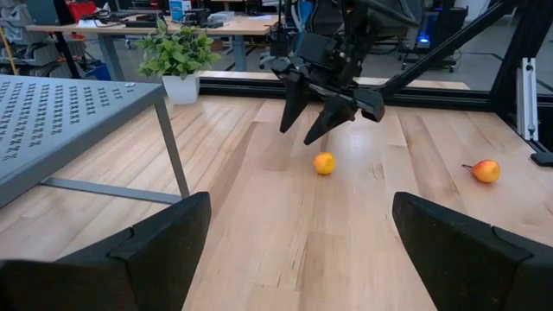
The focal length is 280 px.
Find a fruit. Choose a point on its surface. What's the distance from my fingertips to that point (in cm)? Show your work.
Where the fingertips would meet: at (304, 207), depth ≈ 11.0 cm
Fruit: at (323, 162), depth ≈ 39.2 cm
Ahead = object depth − fingertip depth = 39.2 − 11.0 = 28.2 cm
Right of the fingertips ≈ 5.2 cm
Down from the fingertips ≈ -1.3 cm
Straight-line distance = √(ahead² + right² + down²) = √(28.2² + 5.2² + (-1.3)²) = 28.7 cm
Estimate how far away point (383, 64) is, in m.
3.594
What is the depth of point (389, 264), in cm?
27.8
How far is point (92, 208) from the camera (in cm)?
35.3
